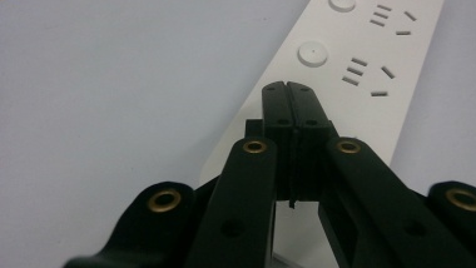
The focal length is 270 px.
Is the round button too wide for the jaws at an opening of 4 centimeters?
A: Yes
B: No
B
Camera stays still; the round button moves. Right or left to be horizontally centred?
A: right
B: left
B
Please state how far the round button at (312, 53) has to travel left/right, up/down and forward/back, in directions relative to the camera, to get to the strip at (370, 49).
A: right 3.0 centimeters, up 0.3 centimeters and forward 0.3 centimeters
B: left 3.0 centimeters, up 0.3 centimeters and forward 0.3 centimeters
A
